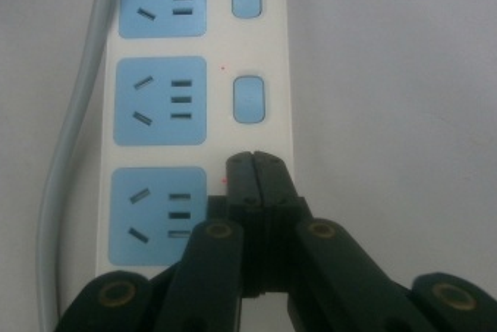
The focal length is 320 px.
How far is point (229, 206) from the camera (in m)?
0.08
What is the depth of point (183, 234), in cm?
11.2
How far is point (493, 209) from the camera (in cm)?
13.6
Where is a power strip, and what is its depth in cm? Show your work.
Position in the image: (164, 113)
Opposite edges: (102, 124), (291, 132)
Apparent span = sqrt((291 - 102)^2 + (132 - 124)^2) = 189 px
Physical span: about 7.0 cm
Distance = focal length * physical span / apparent span = 320 * 7.0 / 189 = 11.9 cm
